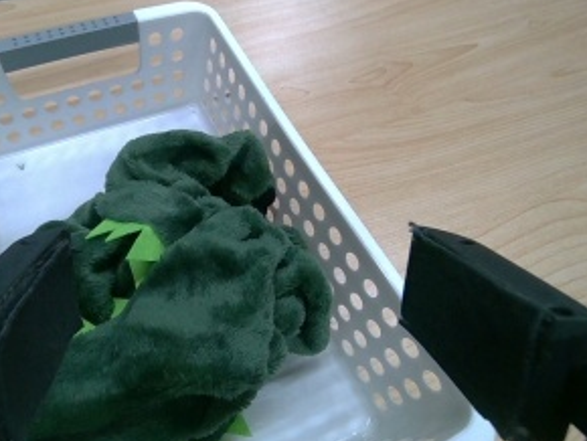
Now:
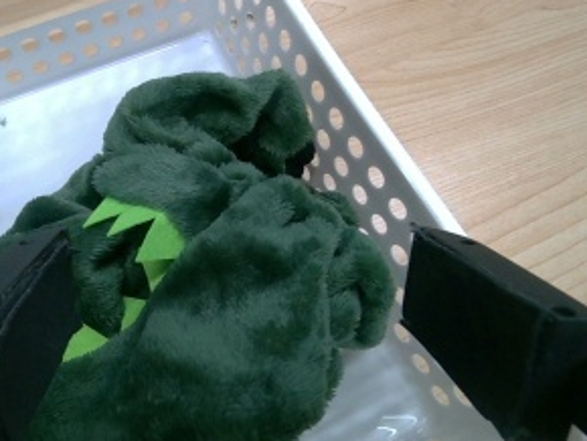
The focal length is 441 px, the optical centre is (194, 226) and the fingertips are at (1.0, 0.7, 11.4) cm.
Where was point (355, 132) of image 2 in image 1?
[302, 177]
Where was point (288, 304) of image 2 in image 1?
[240, 291]
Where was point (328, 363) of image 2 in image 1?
[270, 337]
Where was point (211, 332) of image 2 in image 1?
[180, 310]
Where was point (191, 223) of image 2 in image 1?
[170, 234]
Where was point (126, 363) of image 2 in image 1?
[112, 338]
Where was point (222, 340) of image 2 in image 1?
[188, 314]
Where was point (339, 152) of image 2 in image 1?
[292, 195]
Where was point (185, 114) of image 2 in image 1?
[172, 161]
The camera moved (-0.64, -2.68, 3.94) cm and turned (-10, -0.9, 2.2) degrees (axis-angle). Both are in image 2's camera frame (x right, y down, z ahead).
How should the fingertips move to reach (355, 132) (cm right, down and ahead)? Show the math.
Same point in image 1: (302, 177)
Lens distortion: small
Without the rotation = (302, 177) rotated by (10, 0.9, -2.2) degrees = (310, 92)
Shift in x = 310 − 355 = -45 px
Pixels from centre = 310 − 194 = 116 px
Depth = (focal length × move right − pixels from centre × move ahead) / shift = (441 × (-0.64) − 116 × 3.94) / (-45) = (-282.24 − 457.04) / (-45) = -739.28 / (-45) = 16.4 cm
Right of the camera = (x − centre x) × depth / focal length = (355 − 194) × 16.4 / 441 = 6.0 cm
Down from the camera = (y − centre y) × depth / focal length = (132 − 226) × 16.4 / 441 = -3.5 cm
From the fingertips = (right, down, depth) − fingertips = (6.0, -3.5, 16.4) − (1.0, 0.7, 11.4) = (5.0, -4.2, 5.0) cm
If I closed now, would that point be between the fingertips? no
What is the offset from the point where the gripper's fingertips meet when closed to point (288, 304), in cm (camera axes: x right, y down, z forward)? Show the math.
Same point in image 1: (240, 291)
Lens distortion: small
Without the rotation = (240, 291) rotated by (10, 0.9, -2.2) degrees = (248, 212)
Shift in y = 212 − 304 = -92 px
Pixels from centre = 212 − 226 = -14 px
Depth = (focal length × move down − pixels from centre × move ahead) / shift = (441 × (-2.68) − (-14) × 3.94) / (-92) = (-1181.88 − (-55.16)) / (-92) = -1126.72 / (-92) = 12.2 cm
Right of the camera = (x − centre x) × depth / focal length = (288 − 194) × 12.2 / 441 = 2.6 cm
Down from the camera = (y − centre y) × depth / focal length = (304 − 226) × 12.2 / 441 = 2.2 cm
From the fingertips = (right, down, depth) − fingertips = (2.6, 2.2, 12.2) − (1.0, 0.7, 11.4) = (1.6, 1.5, 0.8) cm
If I closed now, would that point be between the fingertips? maybe
